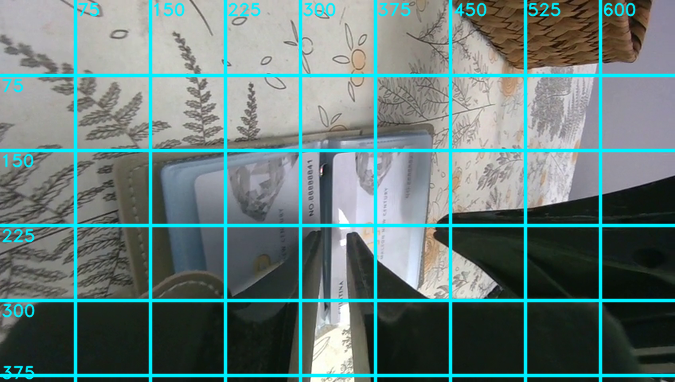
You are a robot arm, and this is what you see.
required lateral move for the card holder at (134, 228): left
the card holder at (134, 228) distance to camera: 0.10 metres
